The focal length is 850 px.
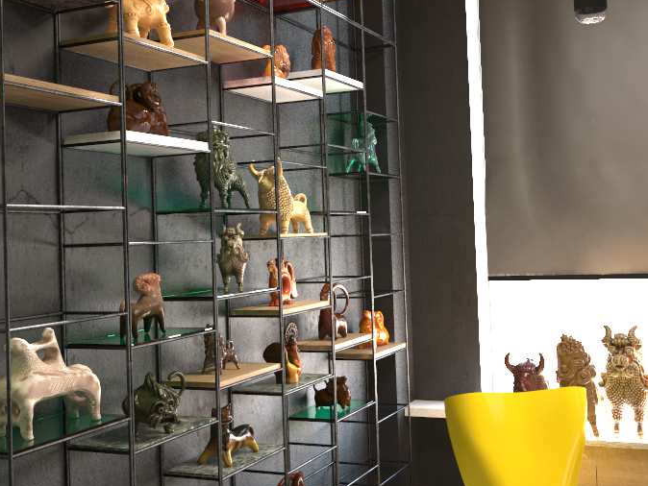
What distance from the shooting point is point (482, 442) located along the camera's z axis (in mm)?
3695

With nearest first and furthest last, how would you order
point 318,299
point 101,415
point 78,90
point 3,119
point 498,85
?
1. point 3,119
2. point 78,90
3. point 101,415
4. point 318,299
5. point 498,85

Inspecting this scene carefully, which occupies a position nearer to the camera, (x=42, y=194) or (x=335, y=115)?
(x=42, y=194)

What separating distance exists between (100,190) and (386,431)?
8.86ft

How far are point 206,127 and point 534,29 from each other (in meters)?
2.31

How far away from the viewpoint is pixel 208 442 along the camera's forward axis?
3.65 m

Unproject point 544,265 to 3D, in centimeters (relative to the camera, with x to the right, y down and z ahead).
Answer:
(131, 13, 498)

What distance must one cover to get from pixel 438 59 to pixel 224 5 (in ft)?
6.98

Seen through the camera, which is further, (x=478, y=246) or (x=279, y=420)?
(x=478, y=246)

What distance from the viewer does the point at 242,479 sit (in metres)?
3.89

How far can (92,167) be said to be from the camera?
306 cm

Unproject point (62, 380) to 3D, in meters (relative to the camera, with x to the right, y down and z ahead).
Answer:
(-0.78, 0.41, 2.62)

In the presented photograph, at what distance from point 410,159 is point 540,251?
1.00 meters

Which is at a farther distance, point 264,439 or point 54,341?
point 264,439

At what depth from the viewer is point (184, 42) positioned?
337cm

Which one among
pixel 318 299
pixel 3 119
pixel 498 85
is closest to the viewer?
pixel 3 119

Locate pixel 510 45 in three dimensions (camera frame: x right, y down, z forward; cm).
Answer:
(113, -119, 503)

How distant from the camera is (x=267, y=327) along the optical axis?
4.12m

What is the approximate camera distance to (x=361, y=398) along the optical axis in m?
5.08

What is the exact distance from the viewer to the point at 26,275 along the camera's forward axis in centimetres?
278

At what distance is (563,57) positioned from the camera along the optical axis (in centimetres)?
487

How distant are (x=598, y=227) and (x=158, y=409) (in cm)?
293

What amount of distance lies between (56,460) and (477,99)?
345cm
